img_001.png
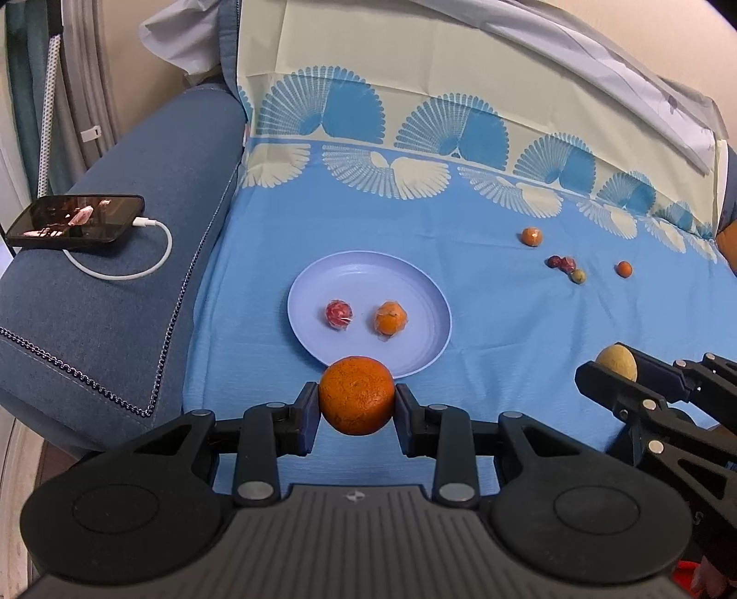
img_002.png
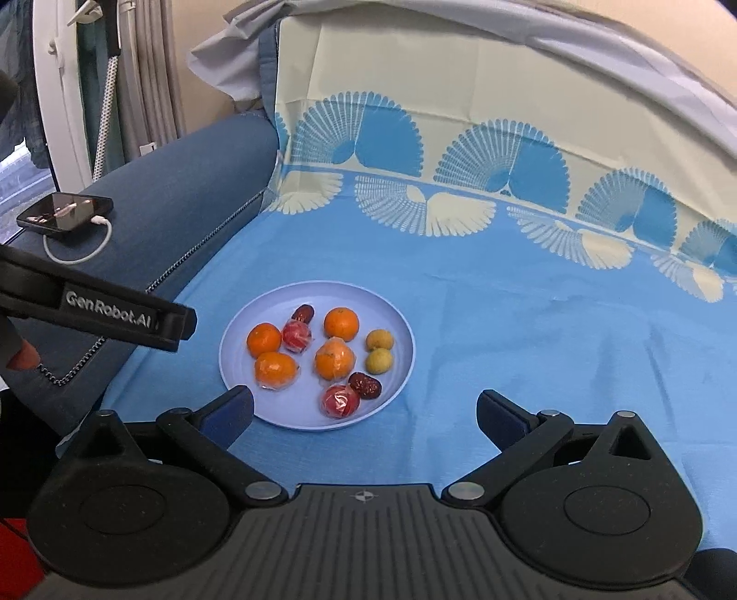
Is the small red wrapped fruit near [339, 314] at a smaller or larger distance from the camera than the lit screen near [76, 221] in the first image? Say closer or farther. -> farther
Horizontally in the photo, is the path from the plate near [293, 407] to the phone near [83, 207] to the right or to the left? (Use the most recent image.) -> left
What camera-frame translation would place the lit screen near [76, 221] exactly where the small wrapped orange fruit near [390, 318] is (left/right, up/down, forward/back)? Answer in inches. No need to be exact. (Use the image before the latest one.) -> 12 to the right, then 4 down, then 6 forward
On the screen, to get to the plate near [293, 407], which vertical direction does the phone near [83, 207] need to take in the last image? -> down
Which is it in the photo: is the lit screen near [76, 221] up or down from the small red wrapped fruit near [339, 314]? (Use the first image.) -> up
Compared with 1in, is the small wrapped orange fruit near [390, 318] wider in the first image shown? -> yep
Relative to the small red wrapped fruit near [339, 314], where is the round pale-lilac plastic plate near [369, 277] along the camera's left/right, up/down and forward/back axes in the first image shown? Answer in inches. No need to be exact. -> 1 to the right, then 2 up, then 3 forward
